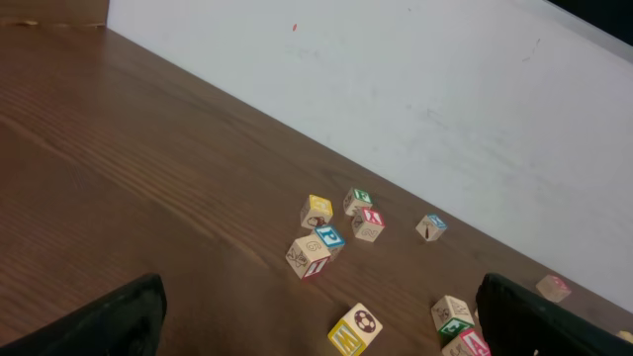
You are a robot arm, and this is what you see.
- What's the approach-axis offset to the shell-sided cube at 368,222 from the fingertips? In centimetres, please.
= 27.7
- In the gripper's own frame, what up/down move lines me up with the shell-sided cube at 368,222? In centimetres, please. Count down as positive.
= 16.2
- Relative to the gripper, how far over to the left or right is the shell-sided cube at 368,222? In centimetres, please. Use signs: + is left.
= -6.5
